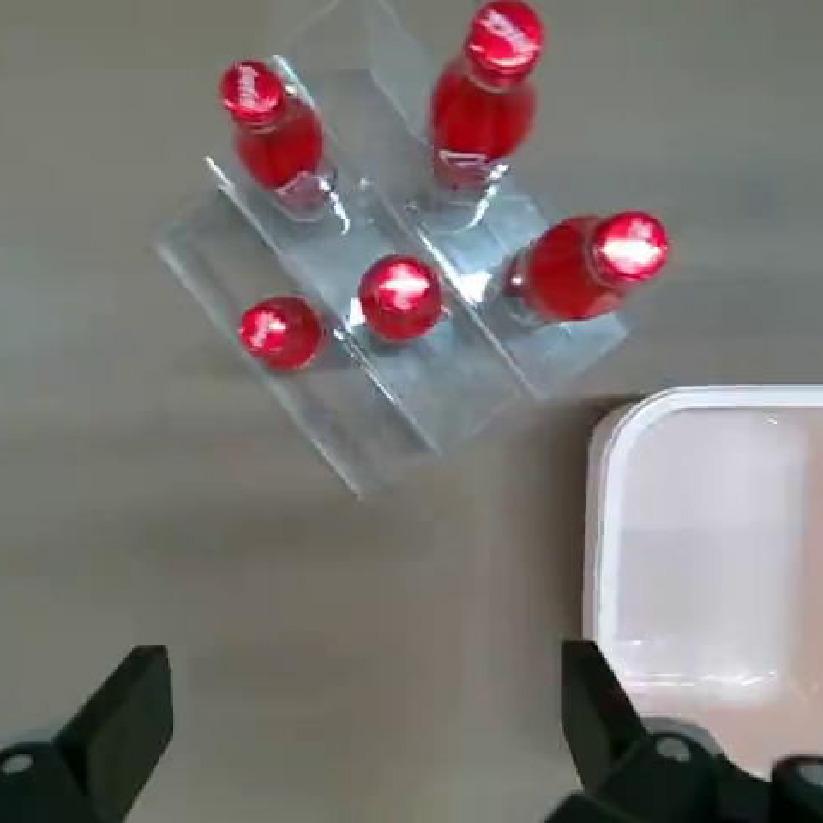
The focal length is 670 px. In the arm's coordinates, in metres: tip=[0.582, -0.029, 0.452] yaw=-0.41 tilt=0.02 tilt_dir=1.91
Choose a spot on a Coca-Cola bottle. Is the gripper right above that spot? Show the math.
Coca-Cola bottle: pixel (278, 136)
Where the gripper would land: (408, 426)
Offset right in the picture ≈ -0.060 m
Offset up in the picture ≈ 0.179 m
Picture right, in the arm's axes = (cos(yaw), sin(yaw)) = (cos(-0.41), sin(-0.41)) = (0.917, -0.399)
Picture up, in the arm's axes = (-sin(yaw), cos(yaw)) = (0.399, 0.917)
Move = offset right * picture right + offset up * picture up = -0.060 * (0.917, -0.399) + 0.179 * (0.399, 0.917) = (0.016, 0.188) m
Goal = tip + move = (0.582, -0.029) + (0.016, 0.188) = (0.598, 0.159) m
Length of the move = sqrt(0.016^2 + 0.188^2) = 0.189 m
Lined up (within 0.02 m)? 0.189 >= 0.02, so no
